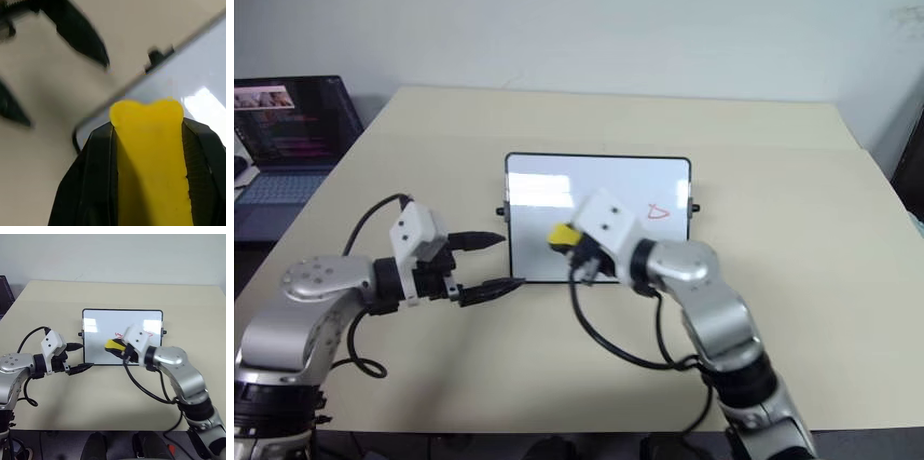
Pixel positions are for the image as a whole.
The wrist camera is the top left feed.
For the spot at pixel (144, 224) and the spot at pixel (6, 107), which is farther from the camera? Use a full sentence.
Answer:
Of the spot at pixel (144, 224) and the spot at pixel (6, 107), the more distant from the viewpoint is the spot at pixel (6, 107).
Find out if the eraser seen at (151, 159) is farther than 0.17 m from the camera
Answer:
no
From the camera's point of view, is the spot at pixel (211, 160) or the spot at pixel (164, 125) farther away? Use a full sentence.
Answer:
Between the spot at pixel (164, 125) and the spot at pixel (211, 160), the more distant from the lens is the spot at pixel (164, 125).
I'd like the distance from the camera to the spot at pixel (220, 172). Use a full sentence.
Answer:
The spot at pixel (220, 172) is at a depth of 0.066 m.
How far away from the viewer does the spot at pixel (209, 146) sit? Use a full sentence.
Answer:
From the look of it, the spot at pixel (209, 146) is 0.075 m from the camera.
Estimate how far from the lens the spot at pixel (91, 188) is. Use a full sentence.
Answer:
The spot at pixel (91, 188) lies at roughly 0.065 m from the camera.
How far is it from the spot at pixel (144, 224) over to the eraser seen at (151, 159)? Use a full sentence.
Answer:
The distance of the spot at pixel (144, 224) from the eraser seen at (151, 159) is about 0.021 m.
